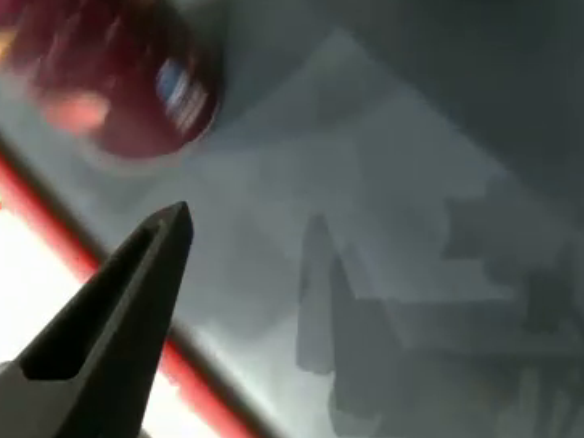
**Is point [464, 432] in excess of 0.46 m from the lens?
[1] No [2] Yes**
[1] No

